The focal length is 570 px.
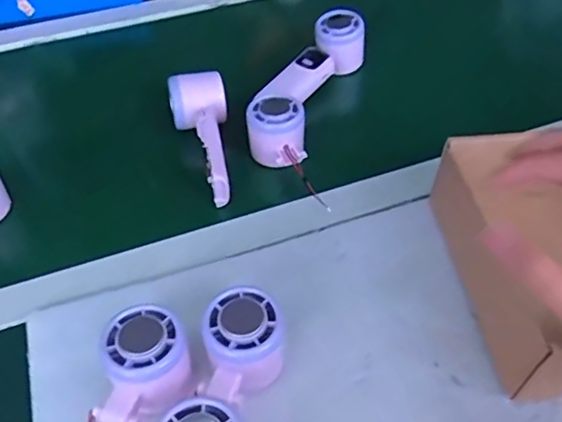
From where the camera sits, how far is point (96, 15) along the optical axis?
2.622ft

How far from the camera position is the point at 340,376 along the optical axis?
41.8cm

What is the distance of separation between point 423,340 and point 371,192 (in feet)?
0.530

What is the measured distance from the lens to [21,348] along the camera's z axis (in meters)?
0.430

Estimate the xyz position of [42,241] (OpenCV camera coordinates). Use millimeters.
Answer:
(-389, 49, 940)

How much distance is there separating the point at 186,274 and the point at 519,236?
277 mm

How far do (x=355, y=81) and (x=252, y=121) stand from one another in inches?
8.44

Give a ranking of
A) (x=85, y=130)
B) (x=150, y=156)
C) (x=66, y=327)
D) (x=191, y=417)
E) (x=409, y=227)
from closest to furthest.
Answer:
1. (x=191, y=417)
2. (x=66, y=327)
3. (x=409, y=227)
4. (x=85, y=130)
5. (x=150, y=156)

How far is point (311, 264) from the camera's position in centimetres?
48.2

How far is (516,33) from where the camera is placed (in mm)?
1377

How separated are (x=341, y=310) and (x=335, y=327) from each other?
0.016 meters

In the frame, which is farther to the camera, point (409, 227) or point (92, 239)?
point (92, 239)

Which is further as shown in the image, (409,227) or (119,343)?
(409,227)

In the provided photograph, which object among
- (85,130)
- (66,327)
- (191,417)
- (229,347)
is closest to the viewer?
(191,417)

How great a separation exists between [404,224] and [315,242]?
0.081m

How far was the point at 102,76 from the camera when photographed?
950 millimetres

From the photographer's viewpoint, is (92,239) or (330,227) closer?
(330,227)

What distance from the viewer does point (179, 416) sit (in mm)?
340

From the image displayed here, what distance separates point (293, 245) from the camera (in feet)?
1.623

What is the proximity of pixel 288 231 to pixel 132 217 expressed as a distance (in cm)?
59.5

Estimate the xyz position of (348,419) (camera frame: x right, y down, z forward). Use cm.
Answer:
(4.6, 14.3, 39.4)

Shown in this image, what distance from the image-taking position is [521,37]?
137.8 cm

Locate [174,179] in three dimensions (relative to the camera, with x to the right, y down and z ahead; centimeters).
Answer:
(-19.7, -5.9, 106.4)
